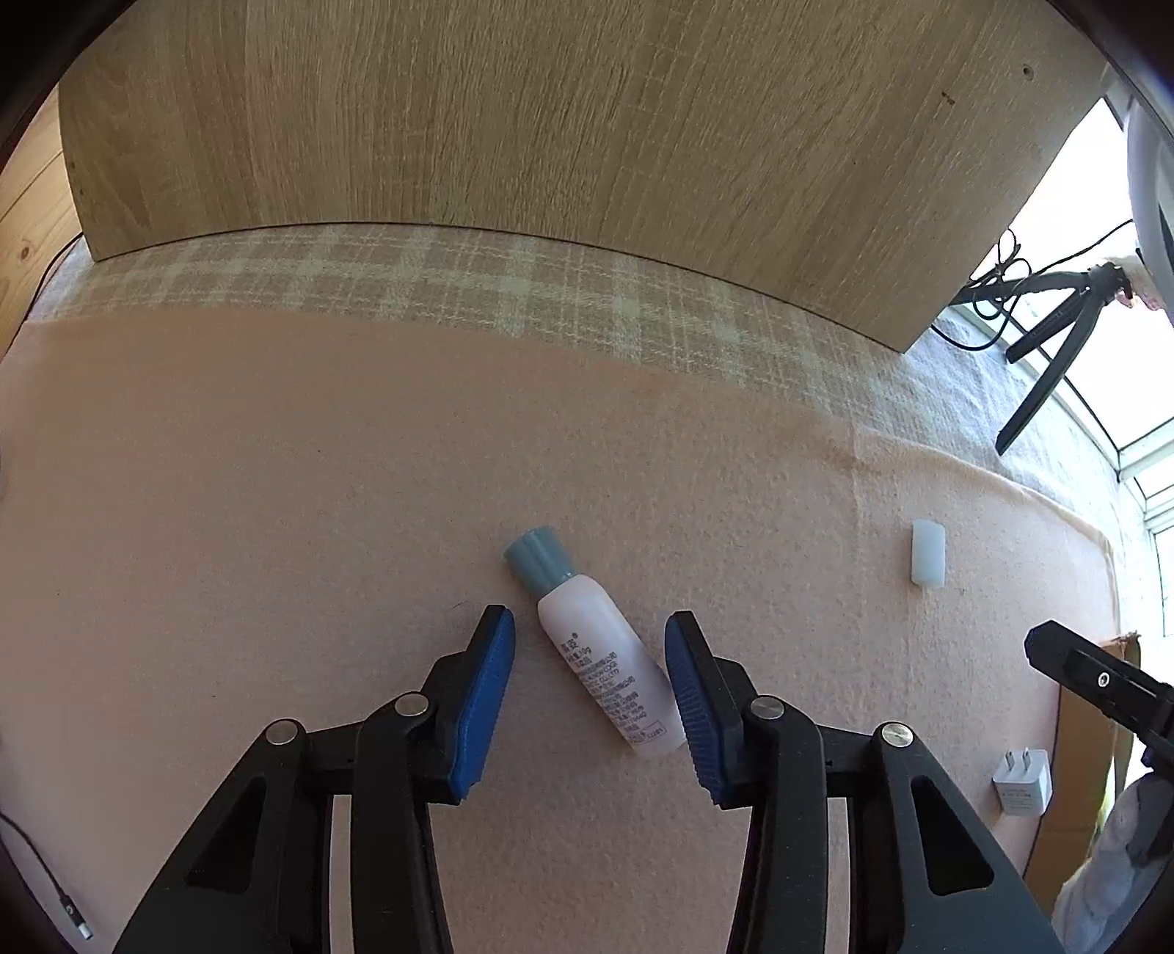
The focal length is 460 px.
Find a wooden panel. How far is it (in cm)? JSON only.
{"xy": [514, 118], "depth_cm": 13.6}
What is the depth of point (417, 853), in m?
0.04
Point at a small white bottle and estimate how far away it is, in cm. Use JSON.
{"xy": [599, 654], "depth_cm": 11.7}
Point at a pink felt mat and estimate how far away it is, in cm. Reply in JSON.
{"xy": [257, 514], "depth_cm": 12.2}
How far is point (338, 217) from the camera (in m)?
0.17
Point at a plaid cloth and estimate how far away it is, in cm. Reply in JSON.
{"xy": [367, 272], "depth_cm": 16.4}
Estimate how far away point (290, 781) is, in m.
0.05
